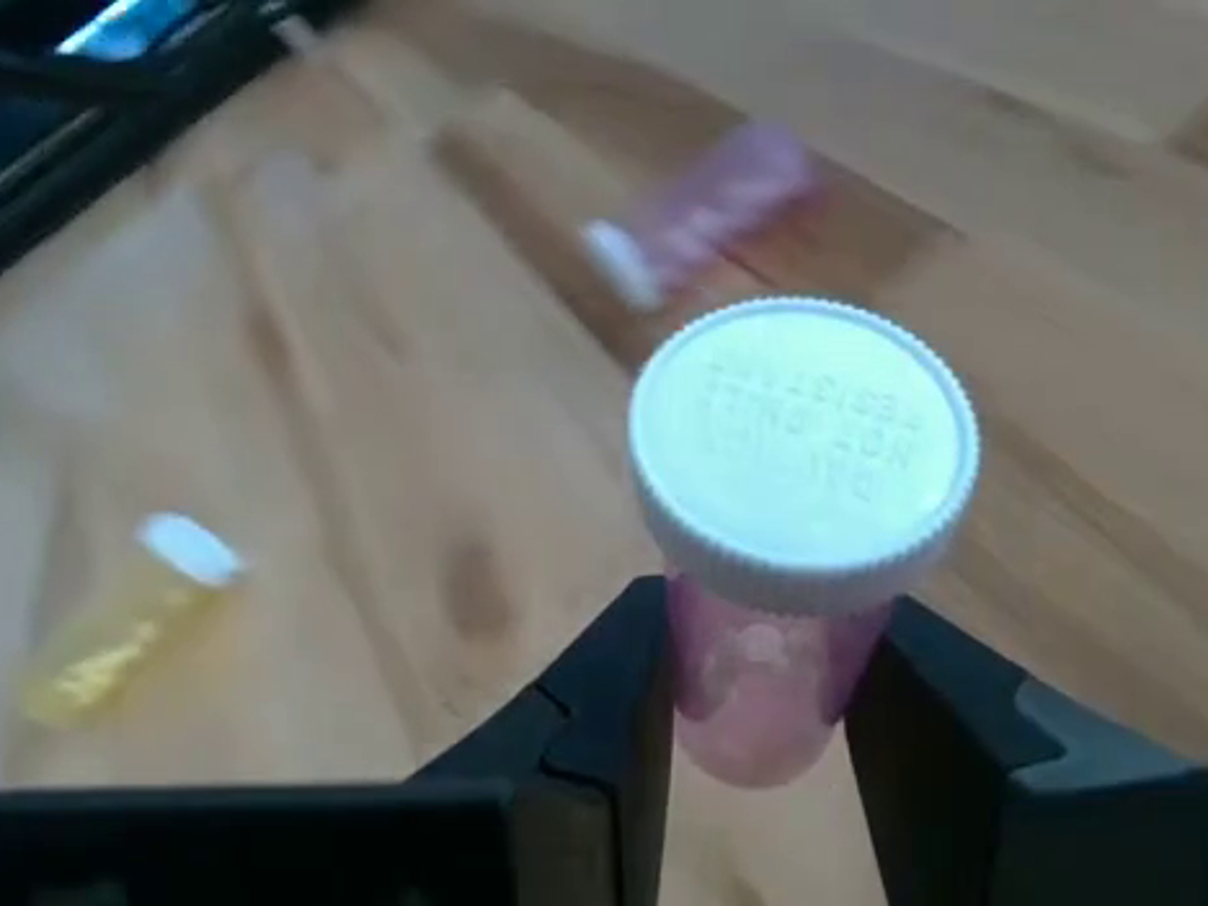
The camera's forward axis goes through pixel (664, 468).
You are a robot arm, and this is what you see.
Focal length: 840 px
### Hey, could you tell me where the pink bottle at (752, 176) sits relative to the gripper camera? Give me x, y, z in millimetres, with the axes defined as x right, y up, z backward.
(22, 86, -249)

